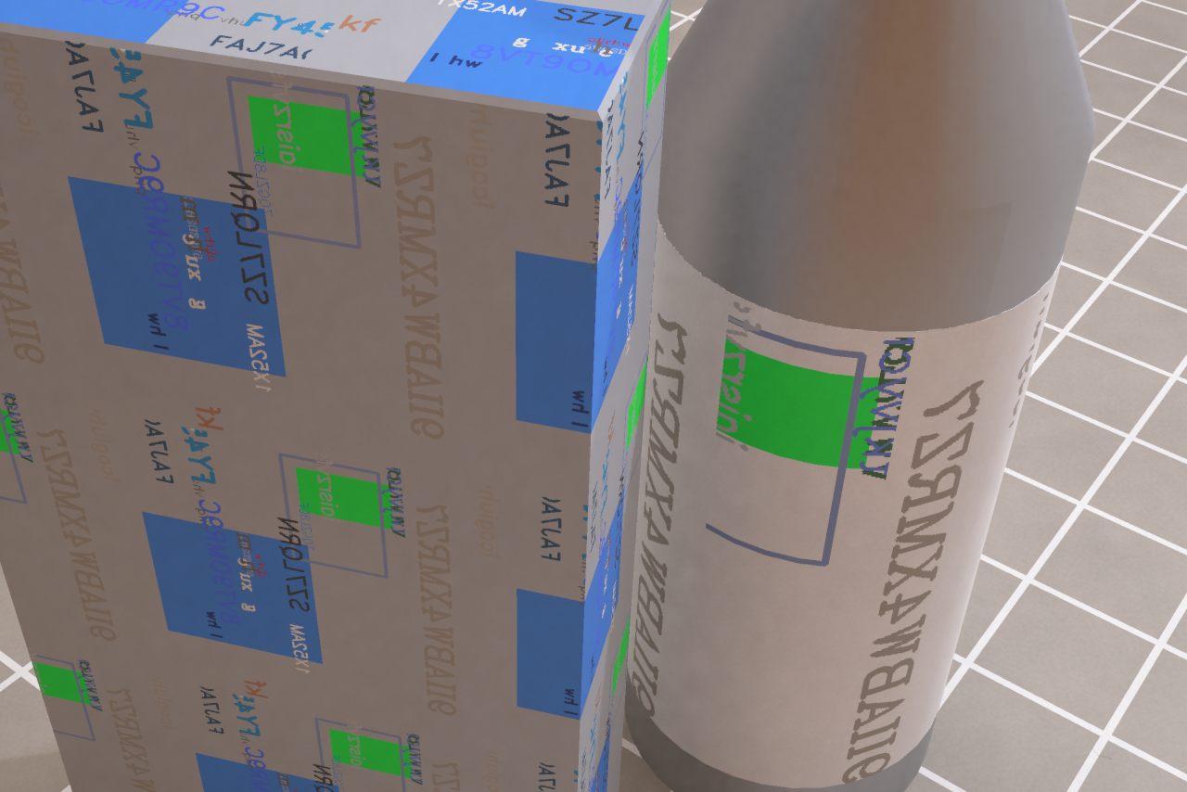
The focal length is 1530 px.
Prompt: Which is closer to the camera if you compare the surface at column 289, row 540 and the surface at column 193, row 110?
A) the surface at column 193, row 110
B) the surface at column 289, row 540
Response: A) the surface at column 193, row 110

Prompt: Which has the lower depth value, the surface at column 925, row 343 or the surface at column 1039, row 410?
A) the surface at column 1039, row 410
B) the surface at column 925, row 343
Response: B) the surface at column 925, row 343

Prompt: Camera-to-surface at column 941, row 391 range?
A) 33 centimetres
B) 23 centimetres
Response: B) 23 centimetres

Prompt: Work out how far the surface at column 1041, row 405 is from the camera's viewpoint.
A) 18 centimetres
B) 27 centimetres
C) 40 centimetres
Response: C) 40 centimetres

